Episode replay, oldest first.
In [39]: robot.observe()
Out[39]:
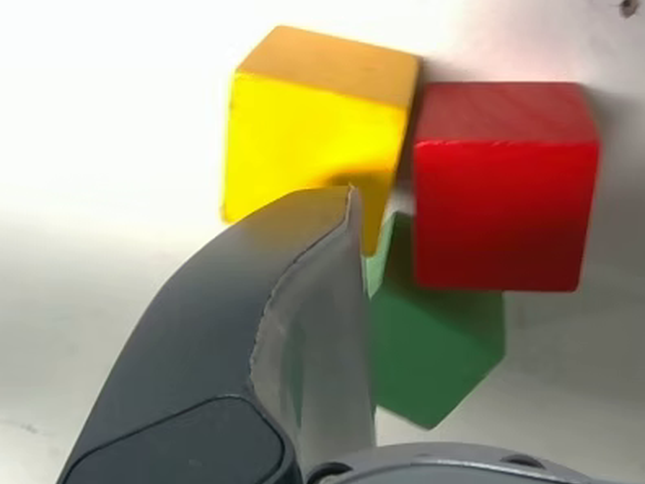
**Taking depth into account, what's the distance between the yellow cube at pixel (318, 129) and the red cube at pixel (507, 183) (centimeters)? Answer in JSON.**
{"result_cm": 4.3}

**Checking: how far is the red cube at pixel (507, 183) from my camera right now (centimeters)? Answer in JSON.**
{"result_cm": 13.9}

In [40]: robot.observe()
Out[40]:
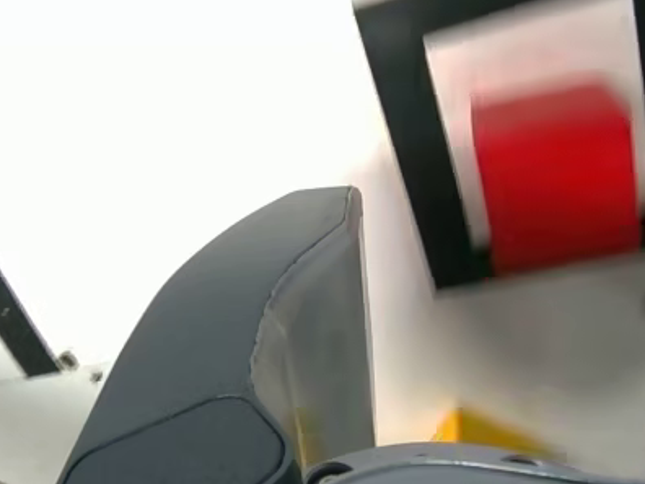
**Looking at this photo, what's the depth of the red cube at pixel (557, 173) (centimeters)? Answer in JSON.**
{"result_cm": 16.0}

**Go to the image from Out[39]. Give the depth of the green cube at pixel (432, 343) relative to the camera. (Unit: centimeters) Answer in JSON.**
{"result_cm": 16.7}

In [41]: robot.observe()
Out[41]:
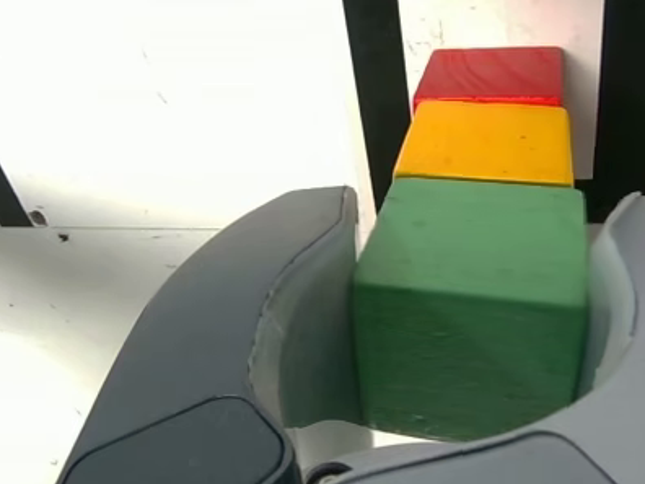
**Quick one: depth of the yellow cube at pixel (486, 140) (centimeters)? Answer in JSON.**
{"result_cm": 14.4}

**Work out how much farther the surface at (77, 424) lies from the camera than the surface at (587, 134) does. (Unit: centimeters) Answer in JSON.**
{"result_cm": 19.9}

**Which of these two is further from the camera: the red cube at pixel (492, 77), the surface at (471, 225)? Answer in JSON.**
{"result": "red cube at pixel (492, 77)"}

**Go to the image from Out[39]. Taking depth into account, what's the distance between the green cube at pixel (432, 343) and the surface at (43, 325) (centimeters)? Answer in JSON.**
{"result_cm": 16.3}

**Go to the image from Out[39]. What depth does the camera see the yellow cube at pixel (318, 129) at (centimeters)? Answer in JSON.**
{"result_cm": 14.1}

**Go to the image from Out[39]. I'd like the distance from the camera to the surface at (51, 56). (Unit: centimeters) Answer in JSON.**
{"result_cm": 19.0}

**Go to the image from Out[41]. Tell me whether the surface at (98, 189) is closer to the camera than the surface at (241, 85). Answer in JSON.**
{"result": false}

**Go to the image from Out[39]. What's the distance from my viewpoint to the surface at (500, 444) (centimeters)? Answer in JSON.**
{"result_cm": 24.1}

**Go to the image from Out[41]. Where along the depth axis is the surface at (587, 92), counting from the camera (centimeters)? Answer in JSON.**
{"result_cm": 20.0}

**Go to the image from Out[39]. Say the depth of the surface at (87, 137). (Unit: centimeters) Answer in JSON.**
{"result_cm": 20.2}

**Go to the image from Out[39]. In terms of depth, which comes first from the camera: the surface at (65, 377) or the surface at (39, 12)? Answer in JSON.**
{"result": "surface at (39, 12)"}

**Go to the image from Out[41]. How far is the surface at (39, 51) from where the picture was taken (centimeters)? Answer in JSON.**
{"result_cm": 24.9}

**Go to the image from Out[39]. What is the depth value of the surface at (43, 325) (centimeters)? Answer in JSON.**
{"result_cm": 25.3}

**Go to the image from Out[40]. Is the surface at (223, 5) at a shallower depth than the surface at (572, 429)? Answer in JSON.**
{"result": true}

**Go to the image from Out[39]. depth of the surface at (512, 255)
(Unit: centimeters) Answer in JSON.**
{"result_cm": 14.8}

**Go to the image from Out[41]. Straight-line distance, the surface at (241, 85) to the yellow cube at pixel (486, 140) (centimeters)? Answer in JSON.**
{"result_cm": 11.6}

